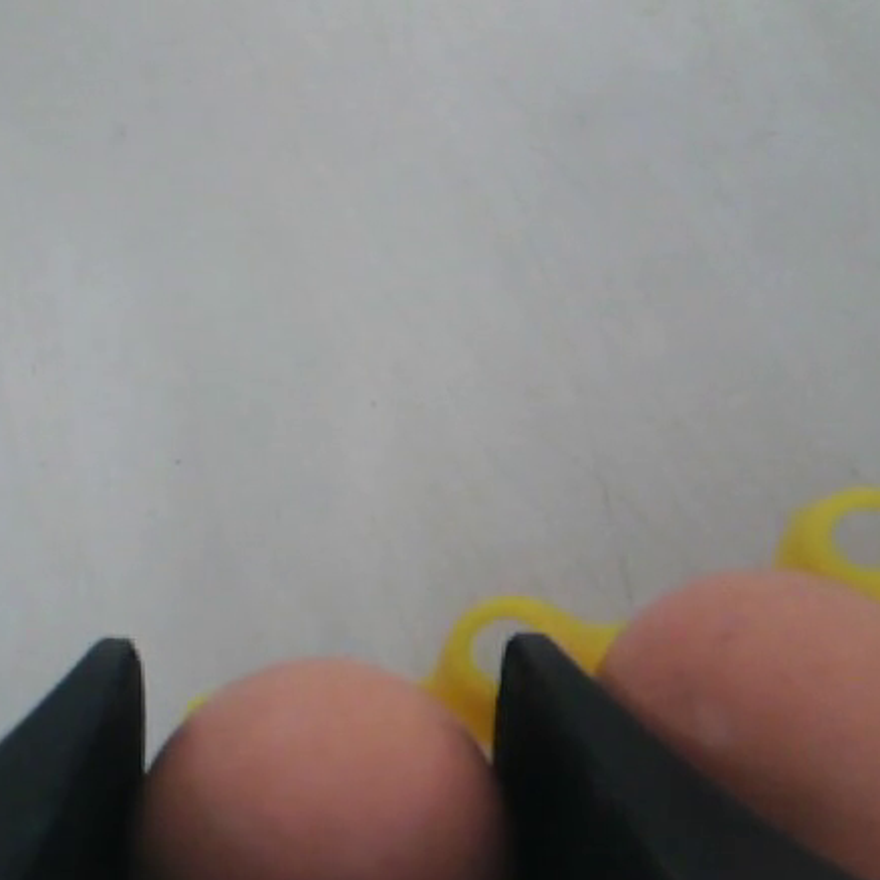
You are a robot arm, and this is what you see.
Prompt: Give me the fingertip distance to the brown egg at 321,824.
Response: Around 3.1 cm

